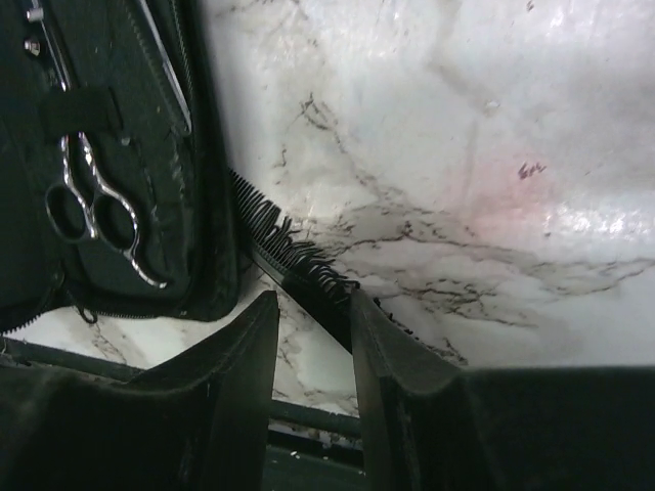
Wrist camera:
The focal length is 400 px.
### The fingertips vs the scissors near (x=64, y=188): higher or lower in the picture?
Lower

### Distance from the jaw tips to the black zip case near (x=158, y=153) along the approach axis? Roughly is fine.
4 centimeters

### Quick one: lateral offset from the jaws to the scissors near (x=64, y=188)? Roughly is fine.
10 centimeters left

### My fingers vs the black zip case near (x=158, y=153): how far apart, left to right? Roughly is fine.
6 centimeters left

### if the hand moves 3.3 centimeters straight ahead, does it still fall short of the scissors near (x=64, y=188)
Yes

